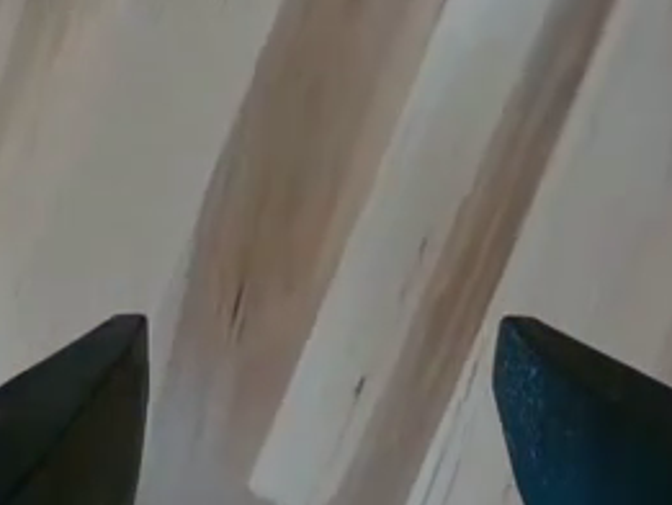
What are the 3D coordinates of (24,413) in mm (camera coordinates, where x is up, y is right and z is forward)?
(-15, -28, 74)

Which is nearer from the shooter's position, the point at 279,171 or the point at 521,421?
the point at 521,421

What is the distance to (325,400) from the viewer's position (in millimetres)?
245

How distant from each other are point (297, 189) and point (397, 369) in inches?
2.34

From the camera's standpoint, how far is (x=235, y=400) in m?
0.24

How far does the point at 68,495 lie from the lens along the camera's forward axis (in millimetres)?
71

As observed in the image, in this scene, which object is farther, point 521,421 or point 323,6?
point 323,6

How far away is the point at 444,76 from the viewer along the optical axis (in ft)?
0.79

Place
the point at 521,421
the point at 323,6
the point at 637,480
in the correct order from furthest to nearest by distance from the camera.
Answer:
the point at 323,6
the point at 521,421
the point at 637,480

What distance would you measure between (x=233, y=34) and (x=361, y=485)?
136 mm

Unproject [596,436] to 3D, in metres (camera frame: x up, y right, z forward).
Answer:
(-0.018, 0.025, 0.086)

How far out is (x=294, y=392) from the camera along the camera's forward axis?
0.24 metres

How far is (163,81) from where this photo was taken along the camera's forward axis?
0.790 ft

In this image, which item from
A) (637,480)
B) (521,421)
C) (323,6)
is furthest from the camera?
(323,6)

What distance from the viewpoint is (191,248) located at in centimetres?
24.3

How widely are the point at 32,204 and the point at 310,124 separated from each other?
0.09m

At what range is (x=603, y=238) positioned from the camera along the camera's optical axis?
0.797ft

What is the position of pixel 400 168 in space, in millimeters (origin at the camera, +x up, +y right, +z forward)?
(24, 18, 242)

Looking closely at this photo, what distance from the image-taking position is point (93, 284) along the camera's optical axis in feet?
0.80

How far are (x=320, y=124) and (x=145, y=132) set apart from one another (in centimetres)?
5.2

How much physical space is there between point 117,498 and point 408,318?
0.16m

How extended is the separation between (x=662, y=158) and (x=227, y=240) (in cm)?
12.6
